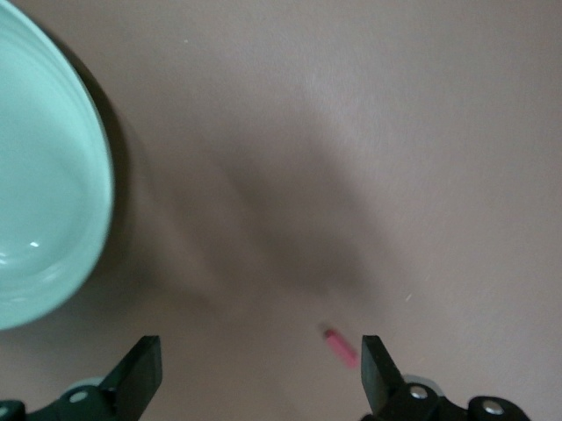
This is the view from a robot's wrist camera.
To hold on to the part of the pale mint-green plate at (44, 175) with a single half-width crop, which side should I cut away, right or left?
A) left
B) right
B
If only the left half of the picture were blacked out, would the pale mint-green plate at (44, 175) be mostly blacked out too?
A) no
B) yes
B
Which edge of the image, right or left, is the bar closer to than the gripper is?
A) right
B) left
A
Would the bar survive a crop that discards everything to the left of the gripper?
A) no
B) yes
B
